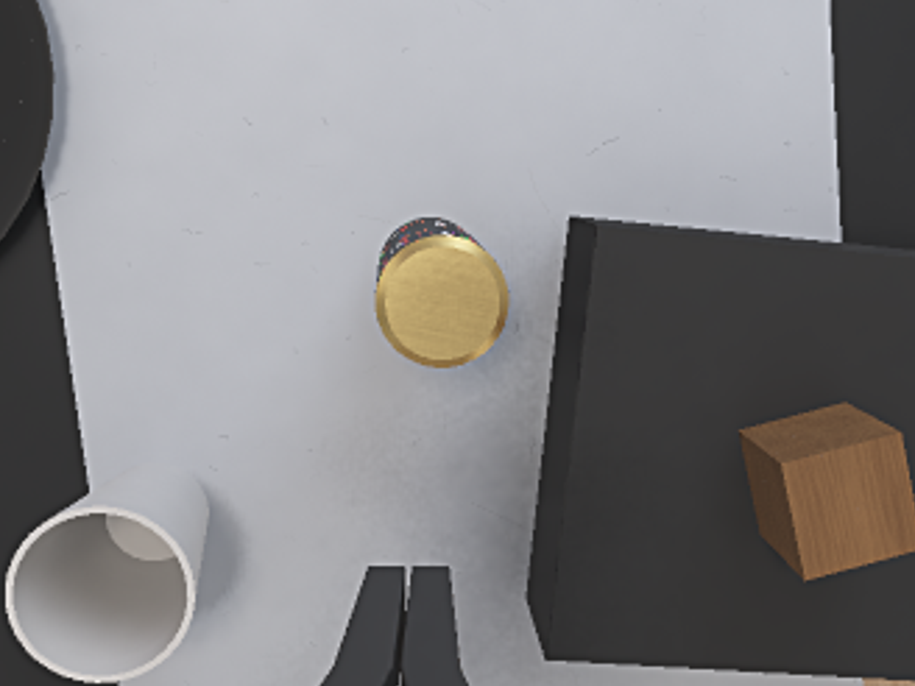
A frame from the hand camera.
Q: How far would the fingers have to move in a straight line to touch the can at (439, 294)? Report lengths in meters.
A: 0.236 m.
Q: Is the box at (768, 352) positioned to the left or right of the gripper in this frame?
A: Right.
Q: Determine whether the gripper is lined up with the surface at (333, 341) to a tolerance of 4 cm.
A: Nope.
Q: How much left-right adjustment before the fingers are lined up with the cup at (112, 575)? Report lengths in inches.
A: 6.6 in left.
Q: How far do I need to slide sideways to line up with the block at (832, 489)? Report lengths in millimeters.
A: 164 mm right.
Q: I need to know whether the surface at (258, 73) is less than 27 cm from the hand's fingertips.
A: Nope.
